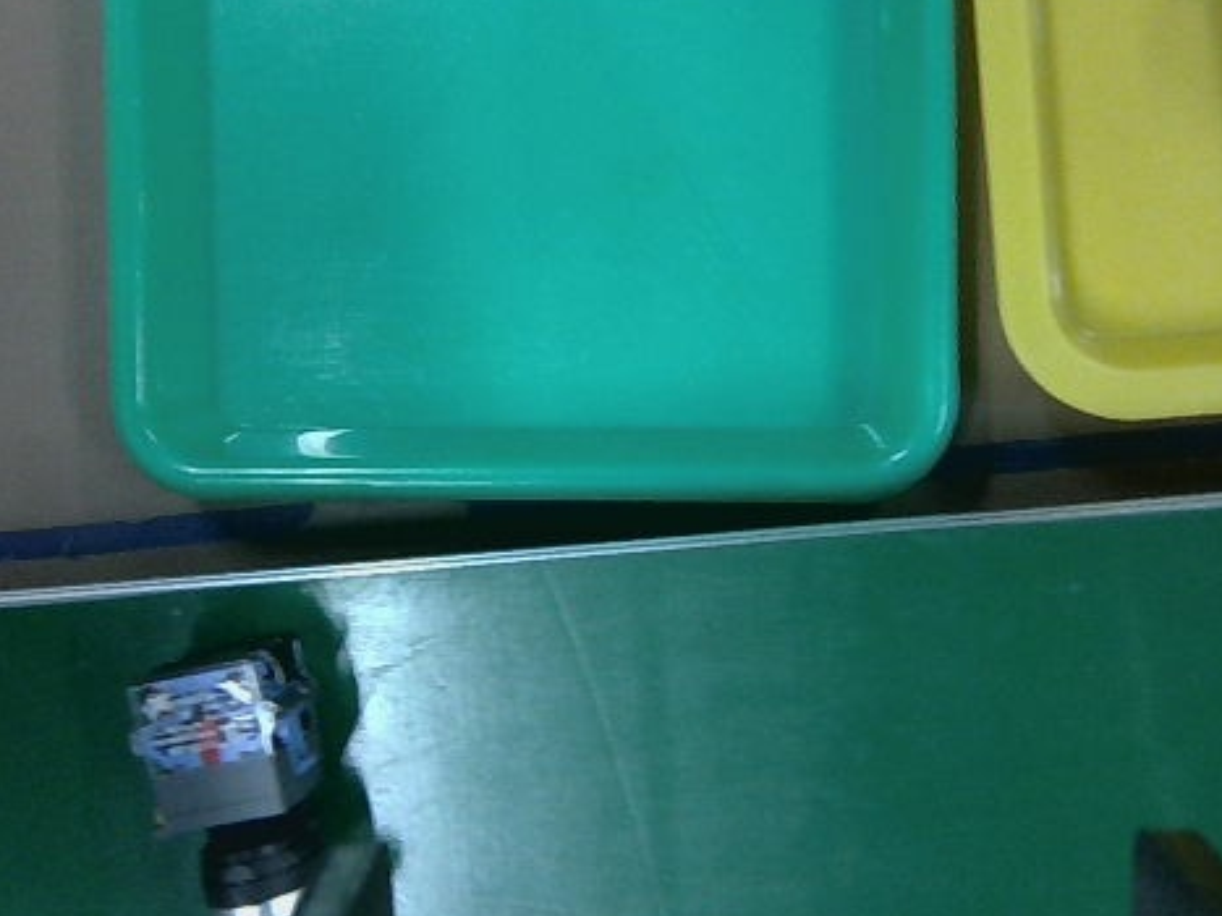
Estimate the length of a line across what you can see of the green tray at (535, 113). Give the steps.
Physical size ≈ 24.9 cm
Opposite edges: (111, 147), (953, 147)
Size in the image = 953 - 111 = 842 px
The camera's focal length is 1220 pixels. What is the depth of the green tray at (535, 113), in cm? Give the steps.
Distance = focal length · physical size / size in the image = 1220 · 24.9 / 842 = 36.1 cm
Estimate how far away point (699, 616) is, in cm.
31.5
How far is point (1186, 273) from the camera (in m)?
0.366
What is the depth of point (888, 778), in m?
0.312
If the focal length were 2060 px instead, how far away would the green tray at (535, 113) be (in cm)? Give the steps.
Distance = focal length · physical size / size in the image = 2060 · 24.9 / 842 = 60.9 cm
